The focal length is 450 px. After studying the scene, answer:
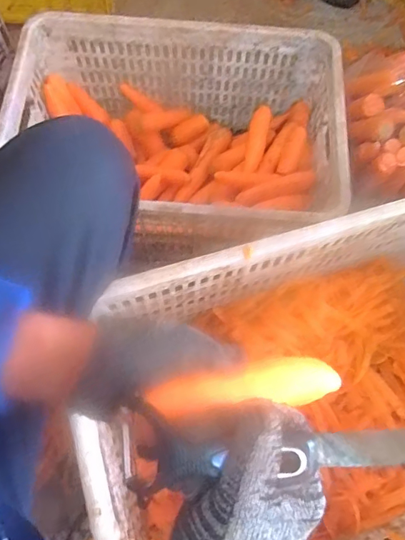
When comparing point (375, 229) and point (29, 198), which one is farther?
point (375, 229)

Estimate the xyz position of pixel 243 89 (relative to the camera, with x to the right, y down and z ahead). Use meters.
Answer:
(0.080, -0.353, 0.862)

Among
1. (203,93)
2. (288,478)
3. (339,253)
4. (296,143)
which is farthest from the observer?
(203,93)

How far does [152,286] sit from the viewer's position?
0.543m

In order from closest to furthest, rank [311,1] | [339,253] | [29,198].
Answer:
[29,198] → [339,253] → [311,1]

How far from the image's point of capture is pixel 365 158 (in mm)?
805

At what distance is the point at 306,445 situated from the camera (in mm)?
264

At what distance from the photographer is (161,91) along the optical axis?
882 mm

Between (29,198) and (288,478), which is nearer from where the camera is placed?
(288,478)

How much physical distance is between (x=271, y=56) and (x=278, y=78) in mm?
58

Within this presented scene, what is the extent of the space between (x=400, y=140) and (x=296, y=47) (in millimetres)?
248

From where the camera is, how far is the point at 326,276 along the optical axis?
30.66 inches

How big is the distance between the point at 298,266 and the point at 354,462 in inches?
16.81

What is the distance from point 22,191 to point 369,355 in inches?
23.69

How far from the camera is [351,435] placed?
0.897 ft

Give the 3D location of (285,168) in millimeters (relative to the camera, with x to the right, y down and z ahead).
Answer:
(147, -180, 785)

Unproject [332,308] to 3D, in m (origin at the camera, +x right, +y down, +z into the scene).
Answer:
(0.219, 0.065, 0.749)

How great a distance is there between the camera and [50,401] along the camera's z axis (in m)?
0.322

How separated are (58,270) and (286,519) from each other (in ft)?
0.853

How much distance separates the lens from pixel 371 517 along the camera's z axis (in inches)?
24.87

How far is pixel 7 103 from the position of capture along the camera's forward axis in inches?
26.92

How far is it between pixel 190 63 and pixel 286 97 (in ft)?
0.661

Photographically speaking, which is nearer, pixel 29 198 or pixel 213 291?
pixel 29 198
